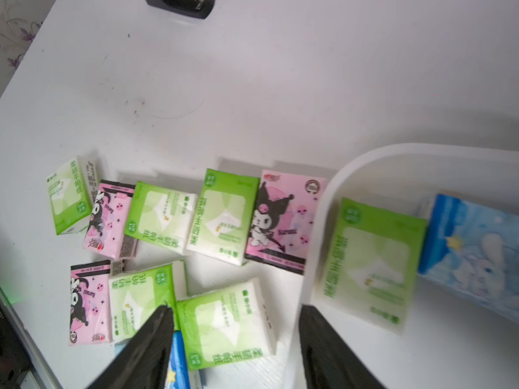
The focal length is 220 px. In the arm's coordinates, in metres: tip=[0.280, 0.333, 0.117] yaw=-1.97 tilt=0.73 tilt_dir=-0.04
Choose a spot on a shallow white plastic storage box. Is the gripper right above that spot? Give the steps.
Shallow white plastic storage box: pixel (460, 346)
Going straight down, the gripper lands at: (266, 280)
Gap right in the picture ≈ 0.132 m
Gap up in the picture ≈ -0.032 m
Picture right, in the arm's axes = (cos(yaw), sin(yaw)) = (cos(-1.97), sin(-1.97)) = (-0.389, -0.921)
Picture up, in the arm's axes = (-sin(yaw), cos(yaw)) = (0.921, -0.389)
Move = gap right * picture right + gap up * picture up = 0.132 * (-0.389, -0.921) + (-0.032) * (0.921, -0.389) = (-0.081, -0.109) m
New position = tip + move = (0.280, 0.333) + (-0.081, -0.109) = (0.199, 0.224) m
Distance to move = sqrt((-0.081)^2 + (-0.109)^2) = 0.136 m
Lined up (within 0.02 m)? 0.136 >= 0.02, so no
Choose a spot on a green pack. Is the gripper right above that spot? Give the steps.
Green pack: pixel (371, 266)
Going straight down, the gripper lands at: (266, 280)
Gap right in the picture ≈ 0.075 m
Gap up in the picture ≈ 0.018 m
Picture right, in the arm's axes = (cos(yaw), sin(yaw)) = (cos(-1.97), sin(-1.97)) = (-0.389, -0.921)
Picture up, in the arm's axes = (-sin(yaw), cos(yaw)) = (0.921, -0.389)
Move = gap right * picture right + gap up * picture up = 0.075 * (-0.389, -0.921) + 0.018 * (0.921, -0.389) = (-0.013, -0.076) m
New position = tip + move = (0.280, 0.333) + (-0.013, -0.076) = (0.267, 0.257) m
Distance to move = sqrt((-0.013)^2 + (-0.076)^2) = 0.077 m
Lined up (within 0.02 m)? 0.077 >= 0.02, so no
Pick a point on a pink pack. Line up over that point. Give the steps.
Pink pack: pixel (289, 193)
Going straight down, the gripper lands at: (266, 280)
Gap right in the picture ≈ 0.025 m
Gap up in the picture ≈ 0.068 m
Picture right, in the arm's axes = (cos(yaw), sin(yaw)) = (cos(-1.97), sin(-1.97)) = (-0.389, -0.921)
Picture up, in the arm's axes = (-sin(yaw), cos(yaw)) = (0.921, -0.389)
Move = gap right * picture right + gap up * picture up = 0.025 * (-0.389, -0.921) + 0.068 * (0.921, -0.389) = (0.053, -0.049) m
New position = tip + move = (0.280, 0.333) + (0.053, -0.049) = (0.333, 0.284) m
Distance to move = sqrt(0.053^2 + (-0.049)^2) = 0.072 m
Lined up to begin with (within 0.02 m)? 0.072 >= 0.02, so no
